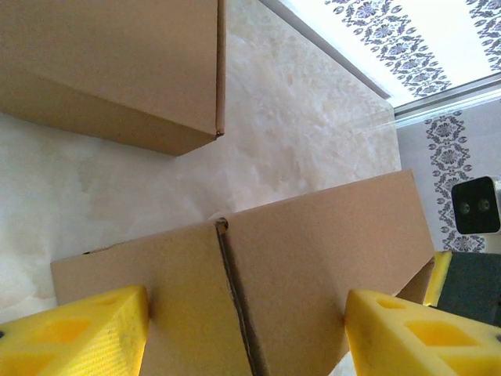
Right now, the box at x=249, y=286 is 2.2 cm from the gripper tips.
